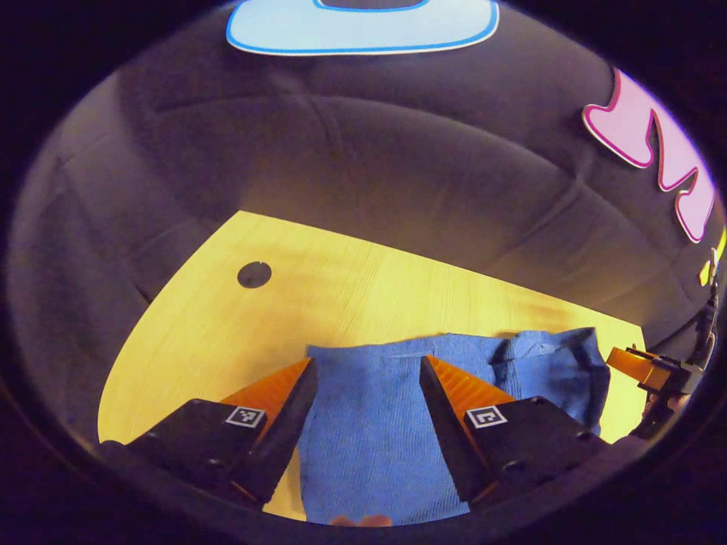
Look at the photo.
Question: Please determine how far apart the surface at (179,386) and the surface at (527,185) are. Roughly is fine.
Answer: roughly 55 cm

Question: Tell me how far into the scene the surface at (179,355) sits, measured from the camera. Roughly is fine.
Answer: The surface at (179,355) sits about 28 cm away.

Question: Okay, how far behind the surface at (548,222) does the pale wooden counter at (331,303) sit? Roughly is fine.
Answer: Approximately 13 cm.

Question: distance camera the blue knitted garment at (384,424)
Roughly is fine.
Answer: Depth: 23 cm.

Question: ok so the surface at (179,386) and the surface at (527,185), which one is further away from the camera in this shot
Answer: My answer is the surface at (179,386).

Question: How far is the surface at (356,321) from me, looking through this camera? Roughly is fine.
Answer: Close to 35 cm.

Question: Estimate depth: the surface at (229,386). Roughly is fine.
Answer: It's roughly 27 cm from the lens.

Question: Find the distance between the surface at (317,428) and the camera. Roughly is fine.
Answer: Maybe 22 cm.

